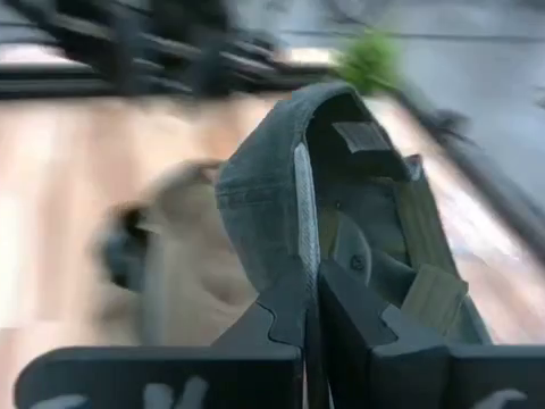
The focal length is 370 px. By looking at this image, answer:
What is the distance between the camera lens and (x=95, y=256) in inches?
15.48

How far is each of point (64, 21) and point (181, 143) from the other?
0.261 metres

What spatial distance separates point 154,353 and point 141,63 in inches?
12.29

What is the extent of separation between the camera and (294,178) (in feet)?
0.375

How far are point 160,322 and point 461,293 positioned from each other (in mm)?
208

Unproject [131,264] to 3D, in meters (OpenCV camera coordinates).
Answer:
(-0.120, 0.051, 0.312)

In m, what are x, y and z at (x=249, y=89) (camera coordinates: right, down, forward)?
(-0.042, -0.208, 0.664)

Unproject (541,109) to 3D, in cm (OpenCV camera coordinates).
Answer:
(198.8, -70.2, 268.4)

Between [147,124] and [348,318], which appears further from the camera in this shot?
[147,124]

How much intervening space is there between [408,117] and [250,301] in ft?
1.666

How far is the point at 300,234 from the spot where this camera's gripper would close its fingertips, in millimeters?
10

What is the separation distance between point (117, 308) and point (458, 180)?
519 mm

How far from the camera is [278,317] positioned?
0.068 metres

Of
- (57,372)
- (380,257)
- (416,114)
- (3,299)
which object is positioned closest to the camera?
(57,372)

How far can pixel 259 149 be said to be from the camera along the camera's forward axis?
129 millimetres

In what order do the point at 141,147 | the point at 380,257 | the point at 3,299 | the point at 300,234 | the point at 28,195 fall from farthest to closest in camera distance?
the point at 141,147 → the point at 28,195 → the point at 3,299 → the point at 380,257 → the point at 300,234

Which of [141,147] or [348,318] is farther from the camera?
[141,147]

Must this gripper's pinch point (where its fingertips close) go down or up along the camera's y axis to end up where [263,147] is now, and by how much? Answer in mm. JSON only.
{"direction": "up", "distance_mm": 39}

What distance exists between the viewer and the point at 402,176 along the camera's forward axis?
19.1cm

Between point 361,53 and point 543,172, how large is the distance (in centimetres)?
217.4

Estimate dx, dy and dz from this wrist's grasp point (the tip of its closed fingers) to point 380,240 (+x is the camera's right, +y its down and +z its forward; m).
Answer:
(0.042, -0.001, 0.073)

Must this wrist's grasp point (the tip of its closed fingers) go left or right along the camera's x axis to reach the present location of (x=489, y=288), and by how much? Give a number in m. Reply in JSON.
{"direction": "right", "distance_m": 0.252}

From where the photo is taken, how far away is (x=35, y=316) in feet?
1.116

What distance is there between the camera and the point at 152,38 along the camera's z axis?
298mm

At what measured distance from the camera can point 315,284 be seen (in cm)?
8.9

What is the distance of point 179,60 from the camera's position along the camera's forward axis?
312mm
